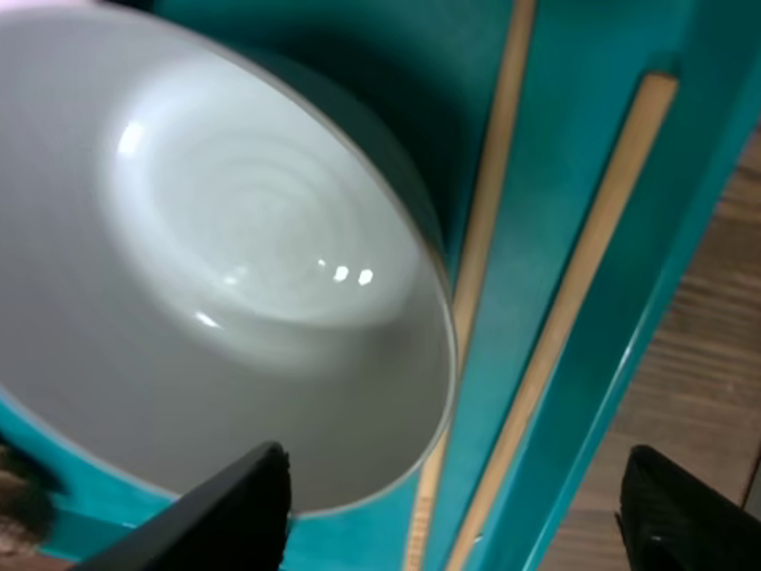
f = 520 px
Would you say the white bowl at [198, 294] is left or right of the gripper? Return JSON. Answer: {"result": "left"}
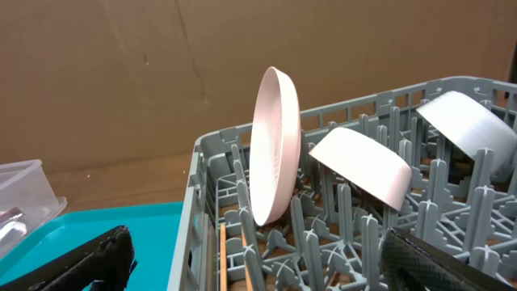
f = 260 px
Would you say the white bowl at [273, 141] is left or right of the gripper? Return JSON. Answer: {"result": "right"}
